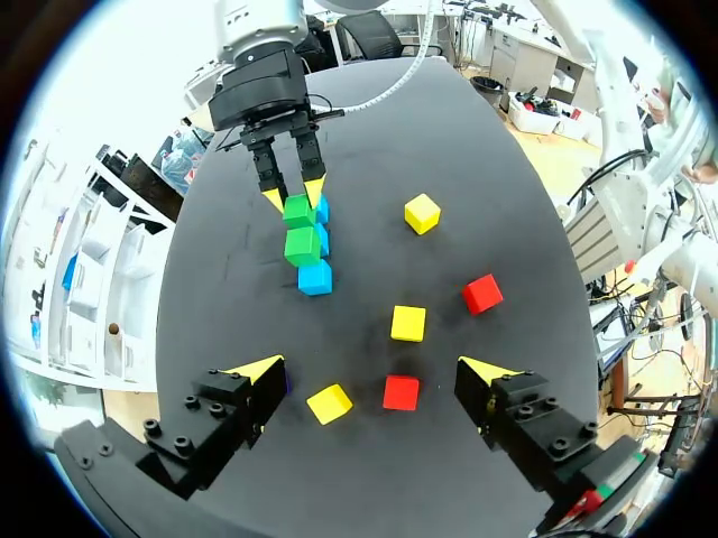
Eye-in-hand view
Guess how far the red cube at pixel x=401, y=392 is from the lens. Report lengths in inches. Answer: 7.6in
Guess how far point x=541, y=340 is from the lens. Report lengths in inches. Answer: 8.3in
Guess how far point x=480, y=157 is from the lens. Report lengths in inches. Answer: 12.2in
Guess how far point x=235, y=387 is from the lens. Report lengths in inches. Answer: 2.5in
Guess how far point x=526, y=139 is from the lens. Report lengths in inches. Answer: 49.7in
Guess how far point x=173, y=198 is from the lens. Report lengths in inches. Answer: 53.7in
